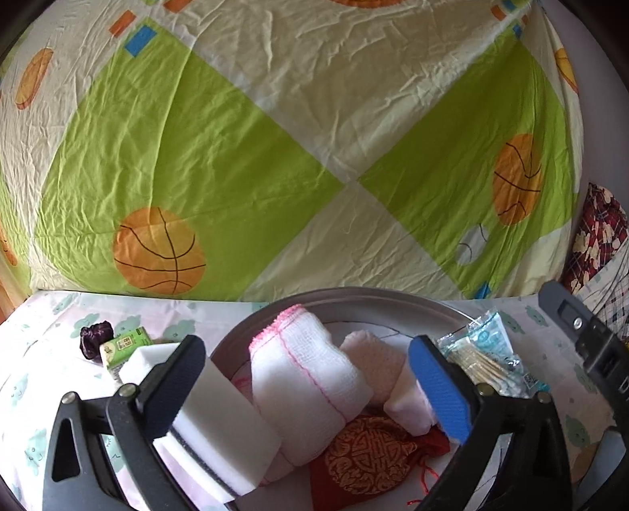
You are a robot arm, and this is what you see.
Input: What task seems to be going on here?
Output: Picking up or sorting small household items
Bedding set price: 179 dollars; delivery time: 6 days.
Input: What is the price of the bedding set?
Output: The bedding set costs 179 dollars.
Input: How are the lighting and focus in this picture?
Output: Bright and mostly sharp, with some shadows
Input: From the camera's point of view, is the surface at (178, 389) or the surface at (414, 454) farther away? Return JSON.
Output: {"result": "surface at (414, 454)"}
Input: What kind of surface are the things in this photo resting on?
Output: They are on a pale patterned cloth, with a green and white basketball-print fabric behind it.
Input: How far does the camera sit from the round grey metal basin at (353, 294) in centimeters? Return JSON.
Output: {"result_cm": 27.0}
